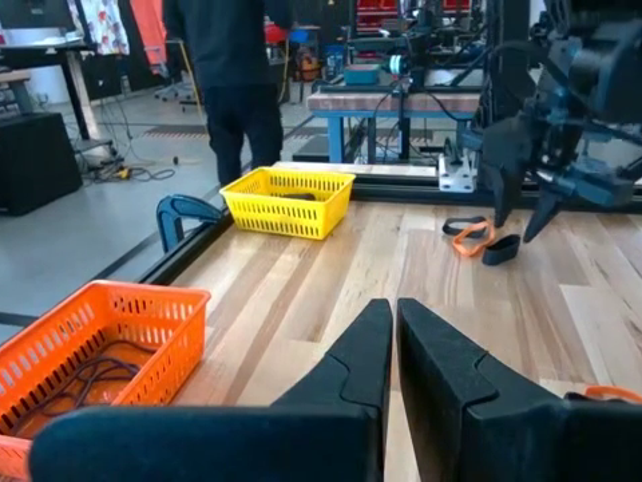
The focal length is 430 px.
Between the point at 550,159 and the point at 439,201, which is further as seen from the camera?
the point at 439,201

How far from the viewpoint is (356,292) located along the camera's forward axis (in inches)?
17.43

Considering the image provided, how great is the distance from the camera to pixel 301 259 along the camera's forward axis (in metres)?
0.512

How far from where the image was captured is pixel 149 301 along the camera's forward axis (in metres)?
0.368

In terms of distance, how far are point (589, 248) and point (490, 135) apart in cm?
20.4

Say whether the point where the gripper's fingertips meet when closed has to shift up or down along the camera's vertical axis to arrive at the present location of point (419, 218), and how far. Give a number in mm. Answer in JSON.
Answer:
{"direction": "up", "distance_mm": 51}

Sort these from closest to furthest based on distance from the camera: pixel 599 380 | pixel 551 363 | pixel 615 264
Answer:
pixel 599 380, pixel 551 363, pixel 615 264

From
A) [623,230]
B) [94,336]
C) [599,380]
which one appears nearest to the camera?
[599,380]

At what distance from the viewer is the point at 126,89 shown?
5.686 m

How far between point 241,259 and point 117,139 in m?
4.737

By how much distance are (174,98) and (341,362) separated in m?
6.821

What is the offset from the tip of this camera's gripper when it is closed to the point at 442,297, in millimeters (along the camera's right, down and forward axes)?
(101, 37, 314)

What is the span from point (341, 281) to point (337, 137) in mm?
1338

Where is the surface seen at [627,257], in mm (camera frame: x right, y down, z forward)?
(352, 19, 465)

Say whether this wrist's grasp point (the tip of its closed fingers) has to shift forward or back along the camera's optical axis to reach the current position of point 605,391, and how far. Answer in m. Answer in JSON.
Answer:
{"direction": "forward", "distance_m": 0.190}

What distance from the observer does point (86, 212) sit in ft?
10.151

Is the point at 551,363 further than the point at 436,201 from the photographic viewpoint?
No

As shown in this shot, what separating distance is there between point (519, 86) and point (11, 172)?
337.2 centimetres

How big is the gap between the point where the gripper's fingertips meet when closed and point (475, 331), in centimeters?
29.8

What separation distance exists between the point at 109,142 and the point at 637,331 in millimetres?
4418

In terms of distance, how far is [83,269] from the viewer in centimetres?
234.7

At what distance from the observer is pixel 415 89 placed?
5.311 feet

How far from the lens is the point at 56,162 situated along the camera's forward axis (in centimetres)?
331.7

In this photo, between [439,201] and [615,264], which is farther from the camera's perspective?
[439,201]

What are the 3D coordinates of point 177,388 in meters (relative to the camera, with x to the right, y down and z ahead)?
(-0.107, 0.111, 0.333)

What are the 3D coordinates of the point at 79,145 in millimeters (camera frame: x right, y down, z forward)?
(-2107, -839, 3978)

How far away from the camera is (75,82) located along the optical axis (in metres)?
4.183
